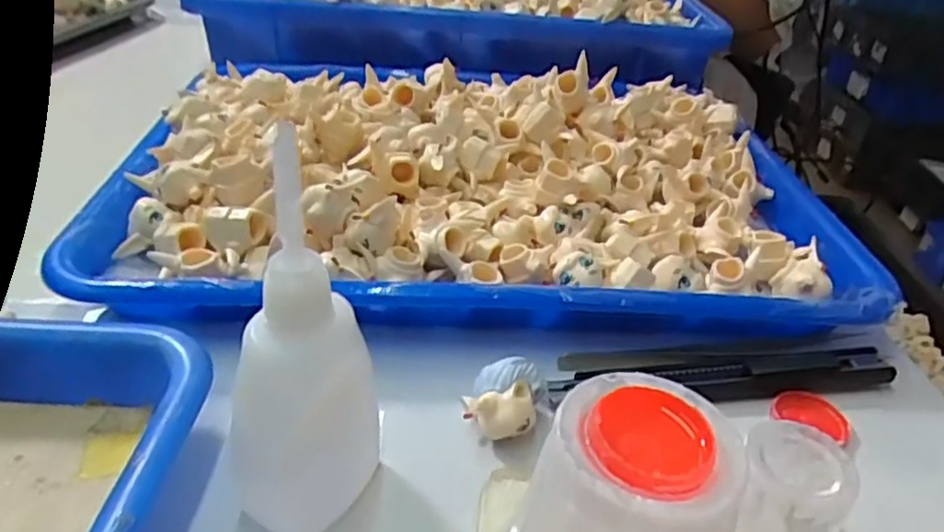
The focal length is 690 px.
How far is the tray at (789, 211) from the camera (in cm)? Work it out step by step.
Edge pixels: (48, 249), (883, 265)
Actual size across the view ~ 42.1 cm
Size in pixels = sqrt((883 - 48)**2 + (265 - 249)**2) = 835 px
Distance from the camera = focal length * actual size / size in pixels = 690 * 42.1 / 835 = 34.8 cm
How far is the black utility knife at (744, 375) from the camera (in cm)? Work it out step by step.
Edge pixels: (548, 382), (895, 375)
Actual size across the view ~ 13.0 cm
Size in pixels = sqrt((895 - 548)**2 + (382 - 375)**2) = 347 px
Distance from the camera = focal length * actual size / size in pixels = 690 * 13.0 / 347 = 25.9 cm
